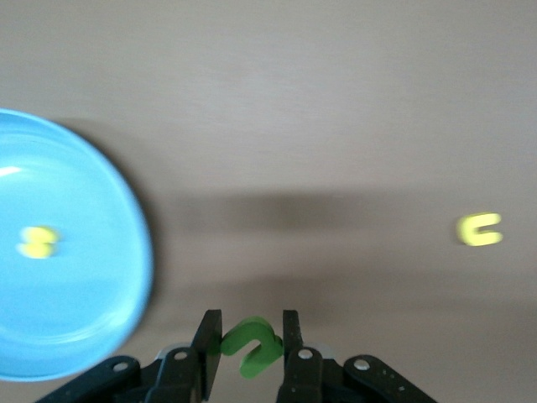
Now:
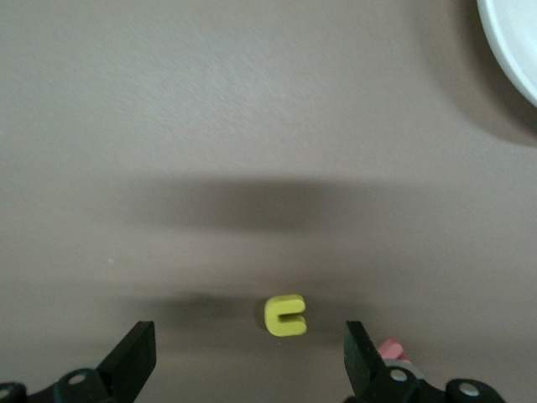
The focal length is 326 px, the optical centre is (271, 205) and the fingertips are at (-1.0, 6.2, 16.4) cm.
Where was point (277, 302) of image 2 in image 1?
[471, 218]
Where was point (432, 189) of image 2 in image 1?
out of view
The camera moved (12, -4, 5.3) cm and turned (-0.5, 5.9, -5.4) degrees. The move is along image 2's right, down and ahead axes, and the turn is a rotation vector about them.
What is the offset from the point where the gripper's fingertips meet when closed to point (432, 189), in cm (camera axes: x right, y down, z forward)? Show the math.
In image 1: out of view, so can't triangulate
Estimated depth: about 19.5 cm
Right of the camera = (x - centre x) * depth / focal length = (432 - 271) * 19.5 / 326 = 9.6 cm
Down from the camera = (y - centre y) * depth / focal length = (189 - 205) * 19.5 / 326 = -1.0 cm
Offset = (right, down, depth) - fingertips = (9.6, -1.0, 19.5) - (-1.0, 6.2, 16.4) = (10.6, -7.2, 3.1) cm
Between the fingers? no
